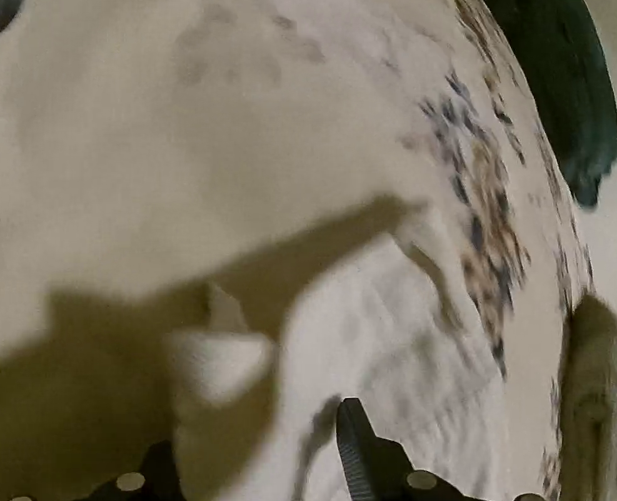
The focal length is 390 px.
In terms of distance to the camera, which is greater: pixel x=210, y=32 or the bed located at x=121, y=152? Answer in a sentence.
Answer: I think pixel x=210, y=32.
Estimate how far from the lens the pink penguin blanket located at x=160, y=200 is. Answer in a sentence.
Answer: No pink penguin blanket in view, so I can't say.
